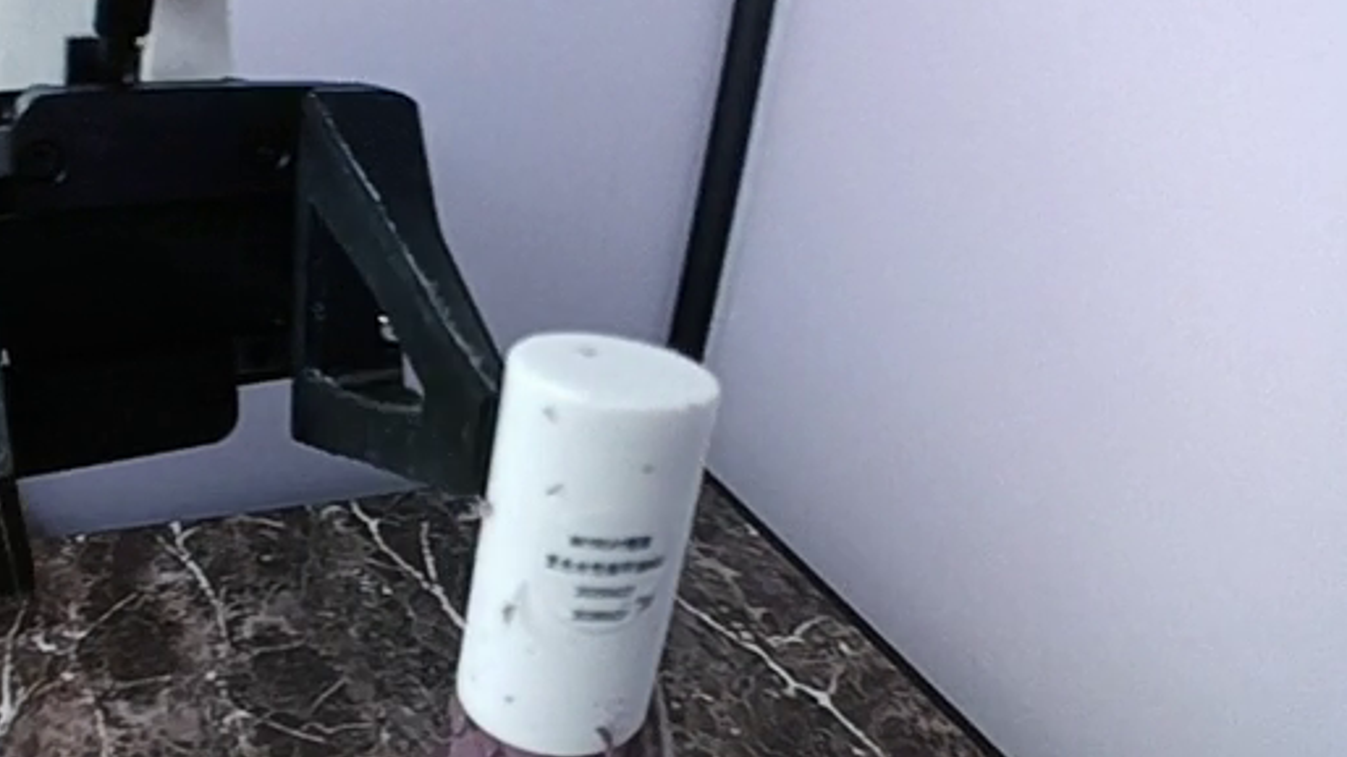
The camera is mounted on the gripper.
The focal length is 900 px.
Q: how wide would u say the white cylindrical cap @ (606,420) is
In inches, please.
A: 0.6
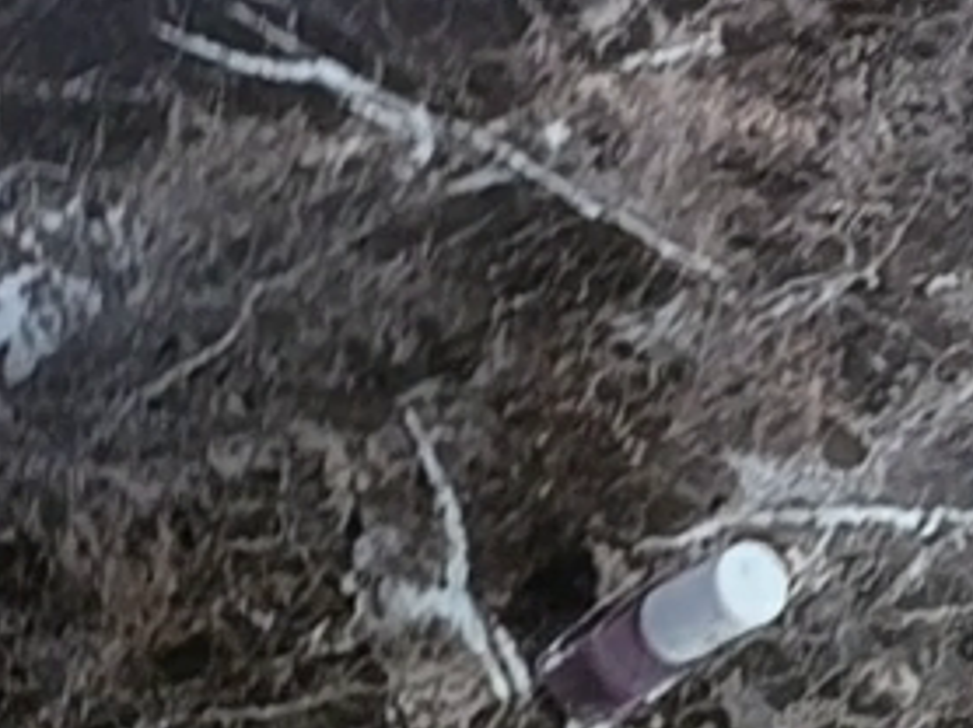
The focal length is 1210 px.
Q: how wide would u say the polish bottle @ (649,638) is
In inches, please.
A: 0.7
